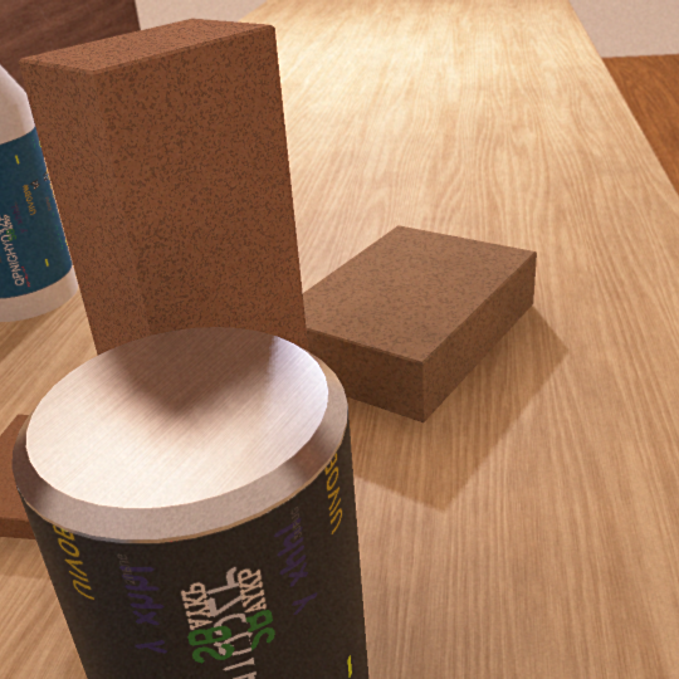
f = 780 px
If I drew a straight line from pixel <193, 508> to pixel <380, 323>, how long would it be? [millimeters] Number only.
215
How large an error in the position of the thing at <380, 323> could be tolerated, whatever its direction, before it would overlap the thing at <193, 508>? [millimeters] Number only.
108
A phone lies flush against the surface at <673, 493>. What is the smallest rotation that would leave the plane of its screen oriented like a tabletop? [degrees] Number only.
0
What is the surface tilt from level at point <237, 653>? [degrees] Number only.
90
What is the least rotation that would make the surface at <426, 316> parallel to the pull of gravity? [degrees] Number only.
90
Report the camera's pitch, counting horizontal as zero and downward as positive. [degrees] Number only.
31
